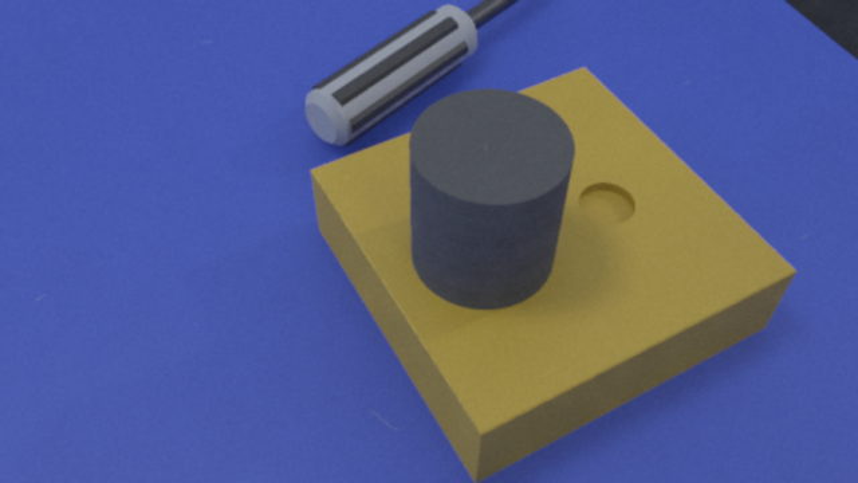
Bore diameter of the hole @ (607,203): 0.7 inches
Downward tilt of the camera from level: 51 degrees
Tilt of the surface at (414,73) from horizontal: 52 degrees
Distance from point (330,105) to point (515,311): 4.4 inches
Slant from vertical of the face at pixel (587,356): 90 degrees
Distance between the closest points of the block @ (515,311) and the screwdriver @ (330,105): 1.0 inches
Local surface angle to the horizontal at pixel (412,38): 6 degrees
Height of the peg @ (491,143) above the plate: 1.7 inches
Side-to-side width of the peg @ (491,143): 1.7 inches
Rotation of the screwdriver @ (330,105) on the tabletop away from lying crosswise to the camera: 47 degrees
